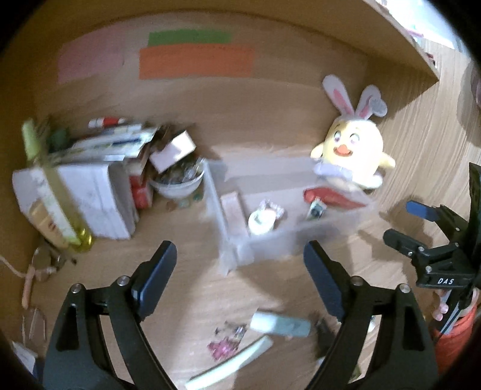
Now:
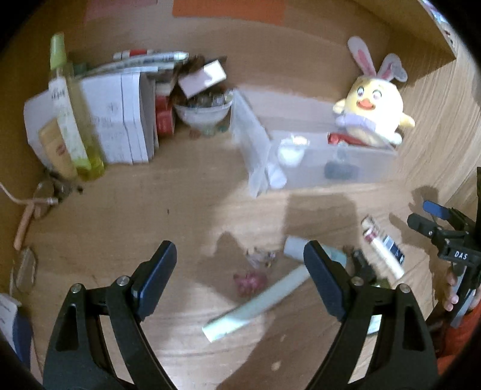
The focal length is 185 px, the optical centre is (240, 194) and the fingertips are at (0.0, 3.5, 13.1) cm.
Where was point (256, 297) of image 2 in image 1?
[229, 360]
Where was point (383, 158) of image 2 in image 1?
[359, 211]
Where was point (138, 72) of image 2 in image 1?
[106, 162]
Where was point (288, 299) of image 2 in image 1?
[256, 361]
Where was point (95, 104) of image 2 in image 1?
[75, 189]
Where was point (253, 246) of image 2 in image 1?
[224, 320]
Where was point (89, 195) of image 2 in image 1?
[83, 267]
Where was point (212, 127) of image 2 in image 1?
[186, 198]
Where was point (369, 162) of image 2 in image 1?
[344, 218]
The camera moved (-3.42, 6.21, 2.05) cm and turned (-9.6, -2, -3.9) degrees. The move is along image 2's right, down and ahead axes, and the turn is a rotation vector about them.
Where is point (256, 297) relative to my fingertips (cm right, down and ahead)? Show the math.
In image 1: (229, 360)
Lens distortion: too large to triangulate
Depth by eye: about 13.6 cm
Right of the camera: about 1.4 cm
Down from the camera: about 8.6 cm
Offset = (right, down, depth) - fingertips = (1.4, 8.6, 13.6) - (0.0, 3.5, 13.1) = (1.4, 5.1, 0.5) cm
If I closed now, would that point be between the fingertips? no
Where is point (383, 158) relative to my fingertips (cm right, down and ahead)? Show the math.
In image 1: (359, 211)
Lens distortion: too large to triangulate
Depth by eye: about 22.9 cm
Right of the camera: about 23.3 cm
Down from the camera: about -5.7 cm
Offset = (right, down, depth) - fingertips = (23.3, -5.7, 22.9) - (0.0, 3.5, 13.1) = (23.3, -9.2, 9.8) cm
If I closed now, would that point be between the fingertips? no
